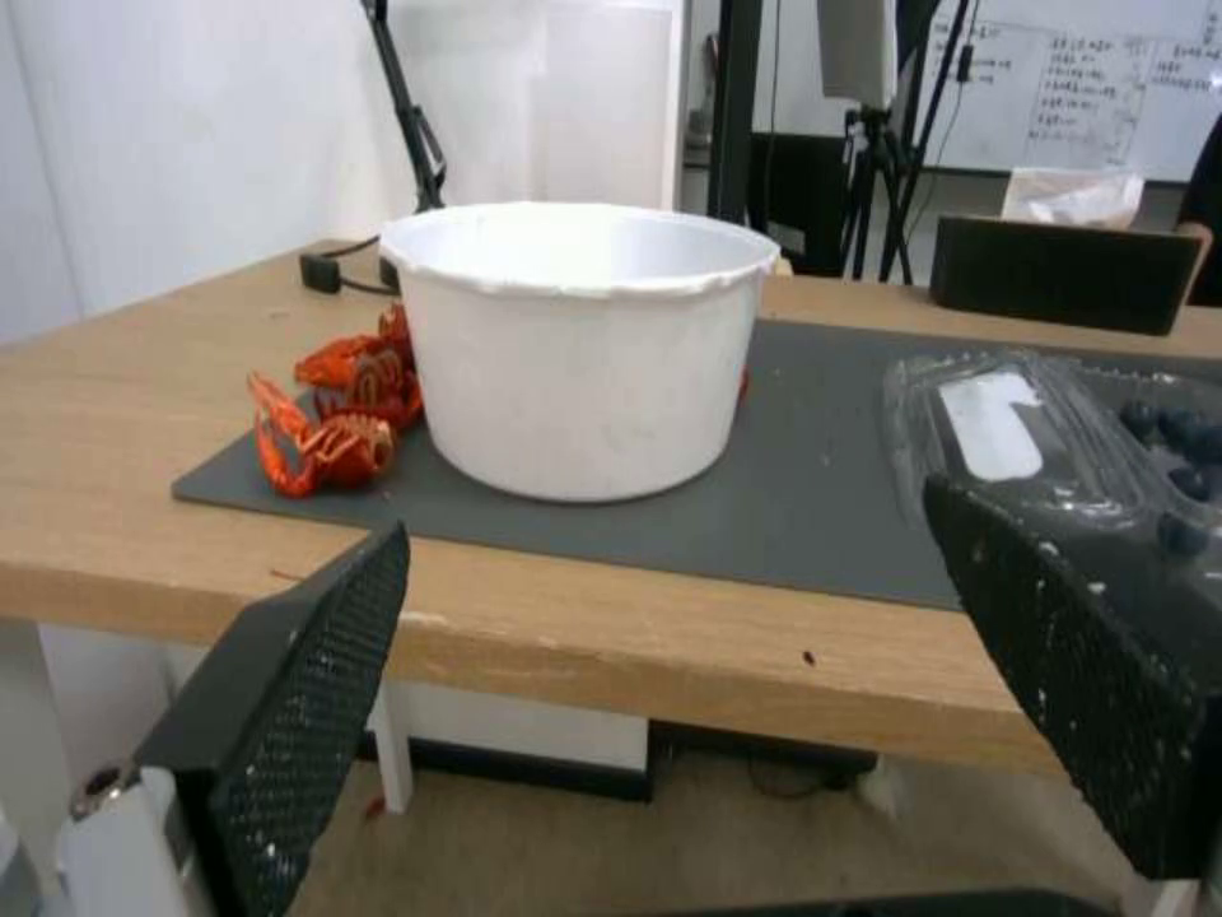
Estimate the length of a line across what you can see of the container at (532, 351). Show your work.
Real span: about 17.1 cm
Opposite edges: (415, 349), (745, 355)
Span in pixels = sqrt((745 - 415)^2 + (355 - 349)^2) = 330 px
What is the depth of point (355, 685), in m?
0.093
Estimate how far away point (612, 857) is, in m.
1.046
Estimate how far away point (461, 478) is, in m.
0.332
